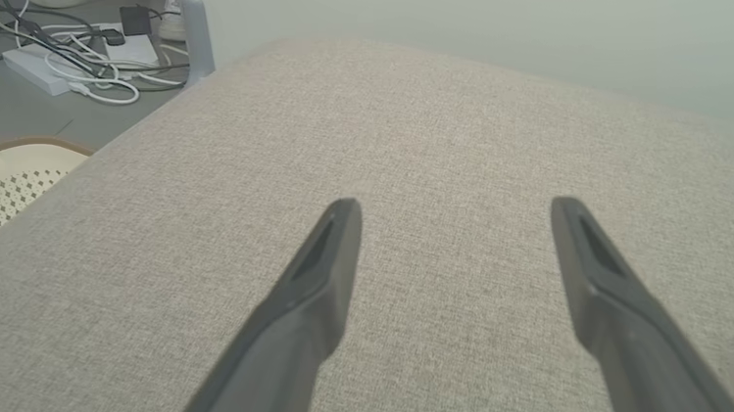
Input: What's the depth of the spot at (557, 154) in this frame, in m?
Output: 0.352 m
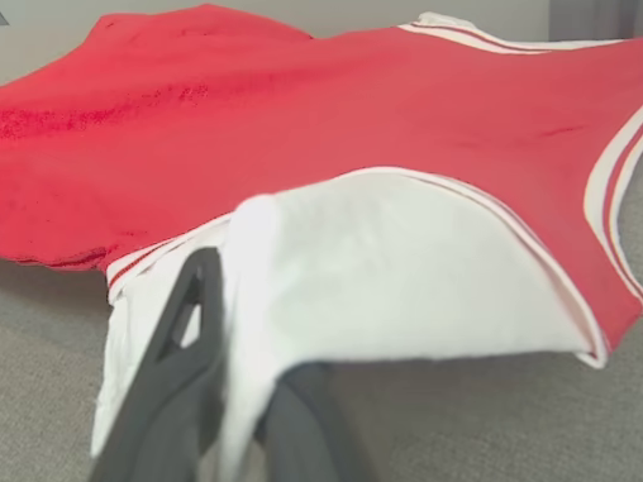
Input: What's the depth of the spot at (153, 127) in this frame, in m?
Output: 0.350 m
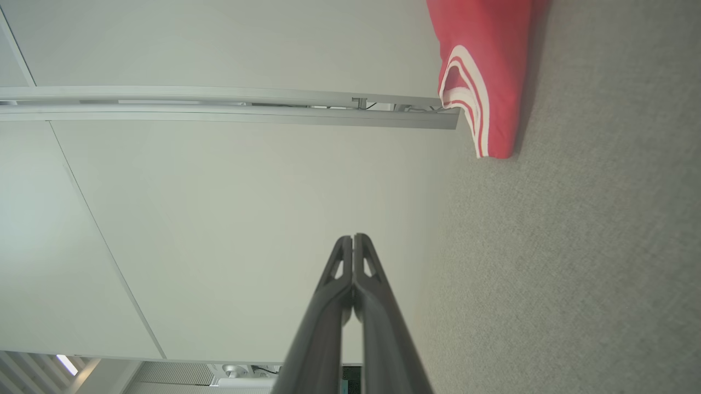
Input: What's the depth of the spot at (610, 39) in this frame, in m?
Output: 0.141 m
